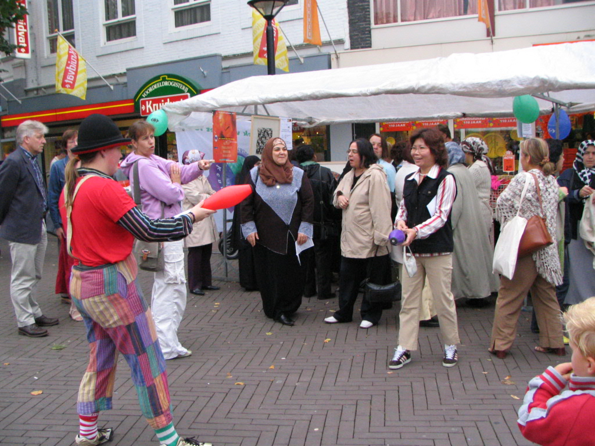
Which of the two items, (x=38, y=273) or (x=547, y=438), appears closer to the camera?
(x=547, y=438)

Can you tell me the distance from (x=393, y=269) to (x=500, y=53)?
107 inches

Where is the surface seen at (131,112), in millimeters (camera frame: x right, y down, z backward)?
(-4184, -2782, -14836)

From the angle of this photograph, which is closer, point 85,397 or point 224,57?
point 85,397

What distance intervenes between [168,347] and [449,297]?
7.96 ft

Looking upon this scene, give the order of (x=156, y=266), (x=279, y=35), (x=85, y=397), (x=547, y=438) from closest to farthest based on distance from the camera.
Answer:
1. (x=547, y=438)
2. (x=85, y=397)
3. (x=156, y=266)
4. (x=279, y=35)

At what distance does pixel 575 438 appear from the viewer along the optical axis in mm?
2031

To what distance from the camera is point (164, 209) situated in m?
4.83

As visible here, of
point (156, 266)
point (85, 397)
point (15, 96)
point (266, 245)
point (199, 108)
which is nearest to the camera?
point (85, 397)

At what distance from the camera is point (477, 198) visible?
6504 mm

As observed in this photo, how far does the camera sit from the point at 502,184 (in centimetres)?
802

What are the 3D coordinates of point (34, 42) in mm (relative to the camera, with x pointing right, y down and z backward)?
(-7858, -5392, -17641)

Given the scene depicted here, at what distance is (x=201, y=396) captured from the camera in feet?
14.4

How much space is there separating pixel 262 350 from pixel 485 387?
202 cm

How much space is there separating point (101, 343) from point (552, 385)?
7.99 ft

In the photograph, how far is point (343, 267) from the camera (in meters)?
6.02

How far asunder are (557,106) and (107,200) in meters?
5.50

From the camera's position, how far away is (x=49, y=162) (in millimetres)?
18375

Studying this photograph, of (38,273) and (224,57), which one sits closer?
(38,273)

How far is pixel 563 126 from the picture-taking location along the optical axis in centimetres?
749

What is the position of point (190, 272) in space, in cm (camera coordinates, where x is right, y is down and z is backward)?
(-143, 66, -786)

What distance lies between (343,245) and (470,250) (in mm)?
1549

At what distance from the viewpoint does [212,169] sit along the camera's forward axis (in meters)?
9.02
